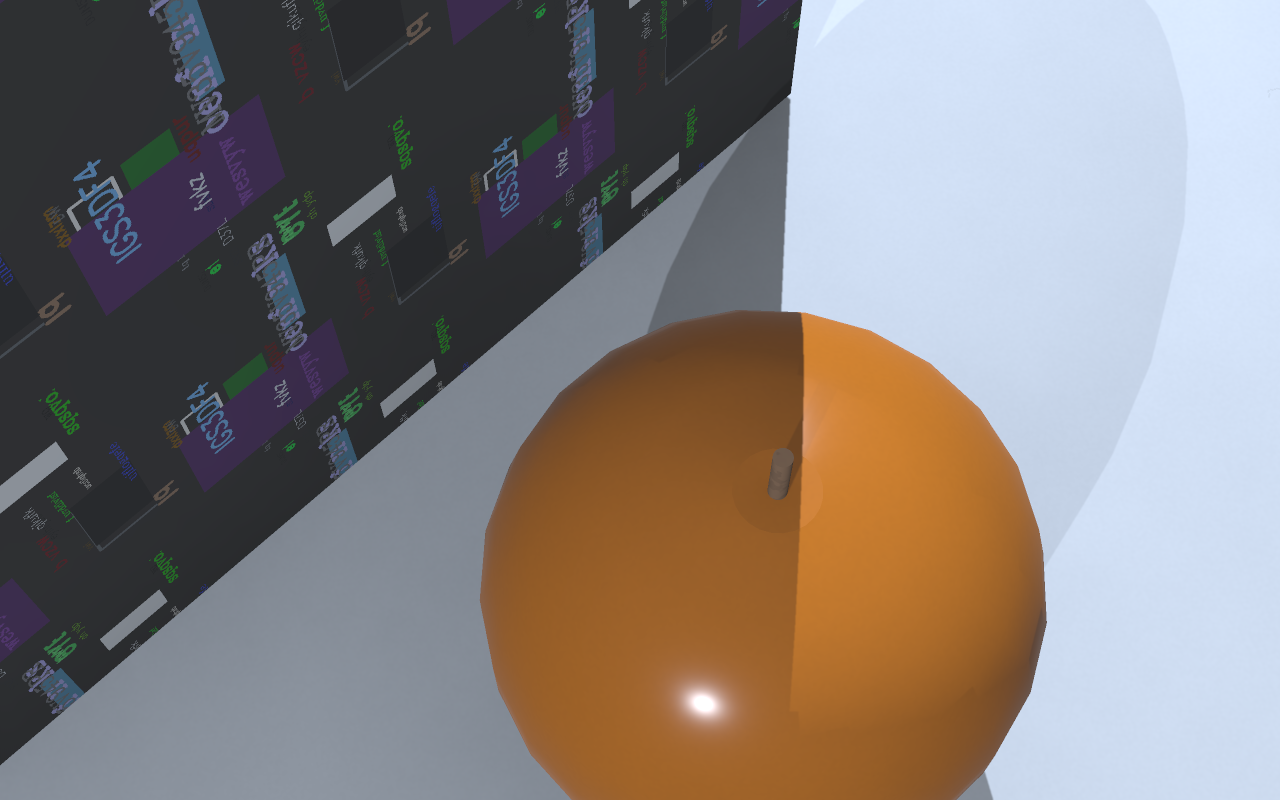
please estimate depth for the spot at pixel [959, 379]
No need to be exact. 32 cm
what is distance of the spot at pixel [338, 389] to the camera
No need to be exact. 29 cm
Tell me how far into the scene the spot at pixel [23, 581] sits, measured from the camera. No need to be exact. 26 cm
